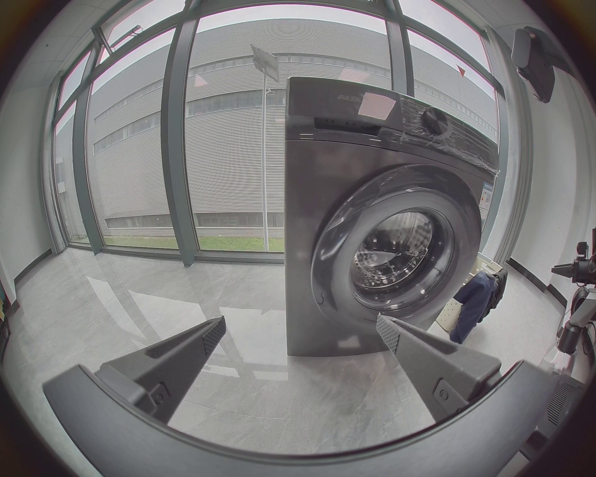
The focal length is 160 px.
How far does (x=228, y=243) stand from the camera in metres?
1.189

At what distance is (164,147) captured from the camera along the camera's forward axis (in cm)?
74.3

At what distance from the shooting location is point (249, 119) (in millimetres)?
836

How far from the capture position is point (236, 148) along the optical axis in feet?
2.982

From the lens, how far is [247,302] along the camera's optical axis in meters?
0.822

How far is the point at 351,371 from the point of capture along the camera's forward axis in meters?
0.493

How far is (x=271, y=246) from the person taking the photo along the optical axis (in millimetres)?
1202

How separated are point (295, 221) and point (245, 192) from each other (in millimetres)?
836

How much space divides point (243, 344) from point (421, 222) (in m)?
0.766

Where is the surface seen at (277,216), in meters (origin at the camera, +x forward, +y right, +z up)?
(1.105, -0.136, 0.148)

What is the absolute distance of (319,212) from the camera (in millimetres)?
309

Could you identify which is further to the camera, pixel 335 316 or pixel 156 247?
pixel 156 247

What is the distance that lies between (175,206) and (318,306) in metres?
1.077

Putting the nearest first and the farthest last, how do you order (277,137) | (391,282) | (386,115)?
(386,115)
(391,282)
(277,137)

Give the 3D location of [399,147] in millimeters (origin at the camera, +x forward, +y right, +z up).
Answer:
(246, 189, 170)

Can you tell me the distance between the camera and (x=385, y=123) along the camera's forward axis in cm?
22.5

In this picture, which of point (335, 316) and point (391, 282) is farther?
point (391, 282)

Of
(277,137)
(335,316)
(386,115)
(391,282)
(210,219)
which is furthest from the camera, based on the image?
(210,219)

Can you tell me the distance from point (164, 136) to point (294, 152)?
104.4 centimetres

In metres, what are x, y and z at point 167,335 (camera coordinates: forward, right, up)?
(0.562, -0.612, -0.459)

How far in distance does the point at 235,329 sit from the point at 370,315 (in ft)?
1.928

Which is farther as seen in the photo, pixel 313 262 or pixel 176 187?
pixel 176 187

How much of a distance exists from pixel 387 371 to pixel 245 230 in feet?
3.790
